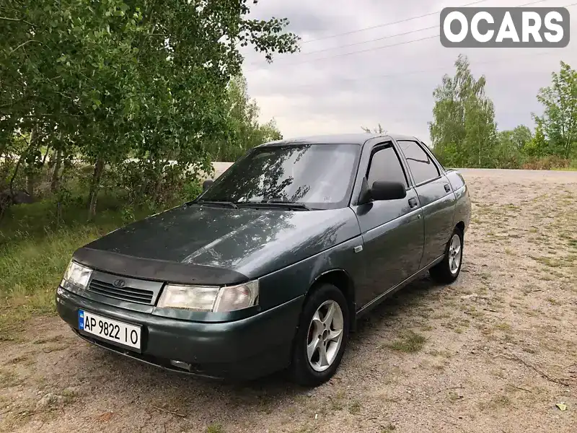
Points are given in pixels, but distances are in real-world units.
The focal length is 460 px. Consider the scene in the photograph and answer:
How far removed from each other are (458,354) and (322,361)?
1.16 meters

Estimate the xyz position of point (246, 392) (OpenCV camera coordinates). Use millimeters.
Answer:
(-273, 1138, 2951)

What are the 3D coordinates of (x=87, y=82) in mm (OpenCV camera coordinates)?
(-2357, -1570, 5344)

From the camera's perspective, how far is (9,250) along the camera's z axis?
23.1ft

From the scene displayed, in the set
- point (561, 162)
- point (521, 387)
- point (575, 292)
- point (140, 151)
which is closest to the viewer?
point (521, 387)

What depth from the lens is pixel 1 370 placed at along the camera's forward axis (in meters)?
3.30

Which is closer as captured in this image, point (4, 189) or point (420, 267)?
point (420, 267)

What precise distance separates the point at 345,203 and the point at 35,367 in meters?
2.58

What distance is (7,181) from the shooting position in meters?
9.02

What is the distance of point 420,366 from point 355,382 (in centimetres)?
55

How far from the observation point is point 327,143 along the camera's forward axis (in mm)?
4004

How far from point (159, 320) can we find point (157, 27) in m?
8.33

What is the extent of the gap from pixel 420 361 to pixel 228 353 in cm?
167

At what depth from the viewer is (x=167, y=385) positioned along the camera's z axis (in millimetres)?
3041

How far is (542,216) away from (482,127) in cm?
4561

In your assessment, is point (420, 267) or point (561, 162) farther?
point (561, 162)

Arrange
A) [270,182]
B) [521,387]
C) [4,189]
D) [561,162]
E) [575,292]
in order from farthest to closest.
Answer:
1. [561,162]
2. [4,189]
3. [575,292]
4. [270,182]
5. [521,387]

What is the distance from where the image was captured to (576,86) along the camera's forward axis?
43344 millimetres

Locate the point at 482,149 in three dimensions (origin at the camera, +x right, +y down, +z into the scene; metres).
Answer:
(21.30, -7.34, 50.09)

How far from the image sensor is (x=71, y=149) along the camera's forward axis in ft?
25.8

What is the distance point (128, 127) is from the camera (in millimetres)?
6418

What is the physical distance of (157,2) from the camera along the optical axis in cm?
833

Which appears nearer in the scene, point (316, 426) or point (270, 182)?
point (316, 426)
